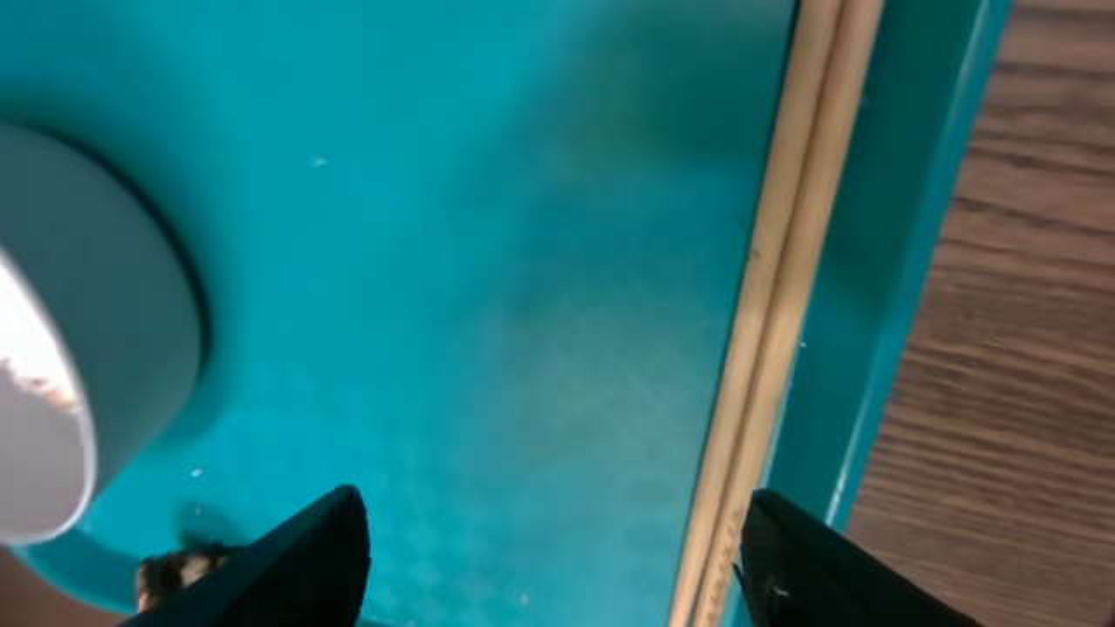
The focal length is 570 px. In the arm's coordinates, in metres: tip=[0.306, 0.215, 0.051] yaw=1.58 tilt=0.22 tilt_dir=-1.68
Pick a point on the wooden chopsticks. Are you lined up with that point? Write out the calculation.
Wooden chopsticks: at (786, 298)
Going straight down, the gripper lands at: (603, 359)
Offset right in the image ≈ 0.041 m
Offset up in the image ≈ 0.023 m
Image right, in the arm's axes = (cos(yaw), sin(yaw)) = (cos(1.58), sin(1.58)) = (-0.009, 1.000)
Image up, in the arm's axes = (-sin(yaw), cos(yaw)) = (-1.000, -0.009)
Move = offset right × image right + offset up × image up = 0.041 × (-0.009, 1.000) + 0.023 × (-1.000, -0.009) = (-0.023, 0.041) m
Target = tip + move = (0.306, 0.215) + (-0.023, 0.041) = (0.283, 0.256) m
Distance to move = √((-0.023)² + 0.041²) = 0.047 m
Lined up (within 0.02 m)? 0.047 ≥ 0.02, so no
